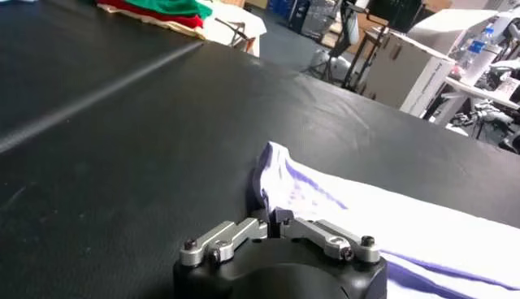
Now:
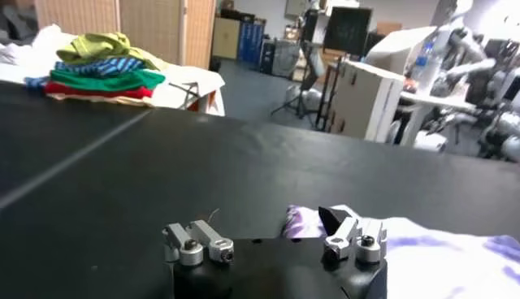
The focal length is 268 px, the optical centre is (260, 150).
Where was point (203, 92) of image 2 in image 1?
[248, 35]
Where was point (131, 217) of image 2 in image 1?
[203, 145]
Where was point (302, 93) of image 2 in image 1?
[331, 58]
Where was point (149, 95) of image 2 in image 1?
[201, 26]
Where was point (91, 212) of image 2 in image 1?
[164, 132]
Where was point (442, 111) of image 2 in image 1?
[475, 106]
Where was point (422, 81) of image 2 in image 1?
[470, 69]
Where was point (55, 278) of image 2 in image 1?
[144, 188]
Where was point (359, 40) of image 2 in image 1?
[409, 11]
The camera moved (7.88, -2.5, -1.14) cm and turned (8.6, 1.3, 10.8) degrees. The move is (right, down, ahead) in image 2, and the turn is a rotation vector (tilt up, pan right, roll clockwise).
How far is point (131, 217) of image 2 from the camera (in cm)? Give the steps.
In image 1: (203, 145)
Lens distortion: small
With the camera's turn undone = (203, 145) rotated by (-8.6, -1.3, -10.8) degrees = (200, 197)
Disparity in x = 200 - 131 = 69 px
Pixels from centre = 200 - 260 = -60 px
Depth = (focal length * move right - pixels from centre * move ahead) / disparity = (268 * 7.88 - (-60) * (-1.14)) / 69 = (2111.84 - 68.4) / 69 = 2043.44 / 69 = 29.6 cm
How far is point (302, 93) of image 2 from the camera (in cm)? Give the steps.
In image 1: (331, 58)
Lens distortion: small
With the camera's turn undone = (331, 58) rotated by (-8.6, -1.3, -10.8) degrees = (308, 91)
Disparity in x = 308 - 302 = 6 px, too small to triangulate
Estimated depth ≈ 364.8 cm
